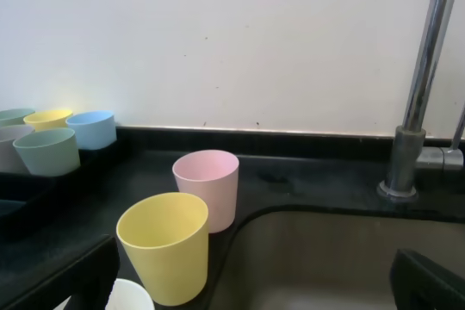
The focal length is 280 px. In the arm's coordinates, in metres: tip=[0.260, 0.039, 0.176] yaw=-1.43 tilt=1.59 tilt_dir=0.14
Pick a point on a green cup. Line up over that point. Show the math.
Green cup: pixel (46, 147)
Going straight down, the gripper lands: below the image
Gap right in the image ≈ -0.293 m
Gap up in the image ≈ 0.268 m
Image right, in the arm's axes = (cos(yaw), sin(yaw)) = (cos(-1.43), sin(-1.43)) = (0.140, -0.990)
Image up, in the arm's axes = (-sin(yaw), cos(yaw)) = (0.990, 0.140)
Move = gap right × image right + gap up × image up = -0.293 × (0.140, -0.990) + 0.268 × (0.990, 0.140) = (0.224, 0.328) m
Goal = tip + move = (0.260, 0.039) + (0.224, 0.328) = (0.484, 0.367) m
Distance to move = √(0.224² + 0.328²) = 0.397 m
Lined up to begin with (within 0.02 m)? 0.397 ≥ 0.02, so no
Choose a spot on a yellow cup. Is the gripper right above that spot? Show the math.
Yellow cup: pixel (163, 225)
Going straight down, the gripper lands: below the image
Gap right in the image ≈ -0.098 m
Gap up in the image ≈ 0.138 m
Image right, in the arm's axes = (cos(yaw), sin(yaw)) = (cos(-1.43), sin(-1.43)) = (0.140, -0.990)
Image up, in the arm's axes = (-sin(yaw), cos(yaw)) = (0.990, 0.140)
Move = gap right × image right + gap up × image up = -0.098 × (0.140, -0.990) + 0.138 × (0.990, 0.140) = (0.123, 0.116) m
Goal = tip + move = (0.260, 0.039) + (0.123, 0.116) = (0.383, 0.155) m
Distance to move = √(0.123² + 0.116²) = 0.169 m
Lined up (within 0.02 m)? 0.169 ≥ 0.02, so no
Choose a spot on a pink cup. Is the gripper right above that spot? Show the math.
Pink cup: pixel (205, 170)
Going straight down, the gripper lands: below the image
Gap right in the image ≈ -0.071 m
Gap up in the image ≈ 0.231 m
Image right, in the arm's axes = (cos(yaw), sin(yaw)) = (cos(-1.43), sin(-1.43)) = (0.140, -0.990)
Image up, in the arm's axes = (-sin(yaw), cos(yaw)) = (0.990, 0.140)
Move = gap right × image right + gap up × image up = -0.071 × (0.140, -0.990) + 0.231 × (0.990, 0.140) = (0.219, 0.103) m
Goal = tip + move = (0.260, 0.039) + (0.219, 0.103) = (0.479, 0.142) m
Distance to move = √(0.219² + 0.103²) = 0.242 m
Lined up (within 0.02 m)? 0.242 ≥ 0.02, so no
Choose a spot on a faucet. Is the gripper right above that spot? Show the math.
Faucet: pixel (412, 156)
Going straight down, the gripper lands: below the image
Gap right in the image ≈ 0.196 m
Gap up in the image ≈ 0.256 m
Image right, in the arm's axes = (cos(yaw), sin(yaw)) = (cos(-1.43), sin(-1.43)) = (0.140, -0.990)
Image up, in the arm's axes = (-sin(yaw), cos(yaw)) = (0.990, 0.140)
Move = gap right × image right + gap up × image up = 0.196 × (0.140, -0.990) + 0.256 × (0.990, 0.140) = (0.281, -0.158) m
Goal = tip + move = (0.260, 0.039) + (0.281, -0.158) = (0.541, -0.119) m
Distance to move = √(0.281² + (-0.158)²) = 0.322 m
Lined up (within 0.02 m)? 0.322 ≥ 0.02, so no
